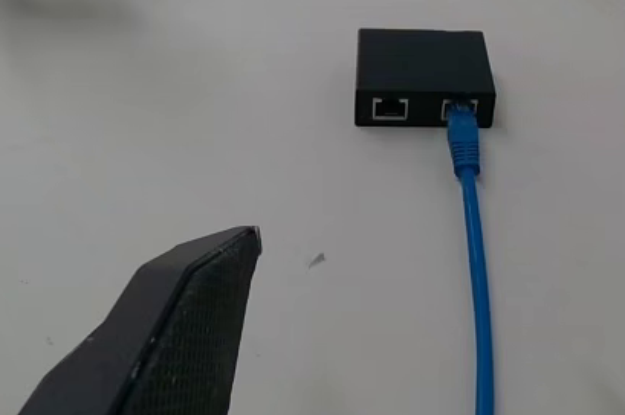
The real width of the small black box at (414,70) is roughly 5.3 centimeters.
